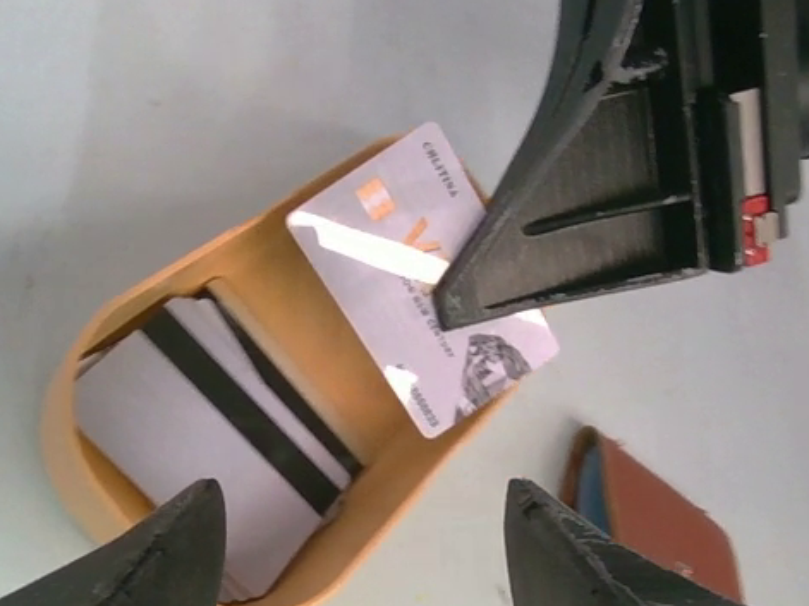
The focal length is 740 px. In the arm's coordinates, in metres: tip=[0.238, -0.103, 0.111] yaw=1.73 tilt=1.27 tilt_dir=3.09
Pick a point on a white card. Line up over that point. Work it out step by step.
White card: at (385, 225)
Spot straight below the gripper: (177, 550)
Offset right in the picture ≈ 0.031 m
Offset up in the picture ≈ 0.092 m
Picture right, in the arm's axes = (cos(yaw), sin(yaw)) = (cos(1.73), sin(1.73)) = (-0.159, 0.987)
Picture up, in the arm's axes = (-sin(yaw), cos(yaw)) = (-0.987, -0.159)
Move = offset right × picture right + offset up × picture up = 0.031 × (-0.159, 0.987) + 0.092 × (-0.987, -0.159) = (-0.096, 0.016) m
Goal = tip + move = (0.238, -0.103) + (-0.096, 0.016) = (0.142, -0.087) m
Distance to move = √((-0.096)² + 0.016²) = 0.097 m
Lined up before moving (within 0.02 m)? 0.097 ≥ 0.02, so no
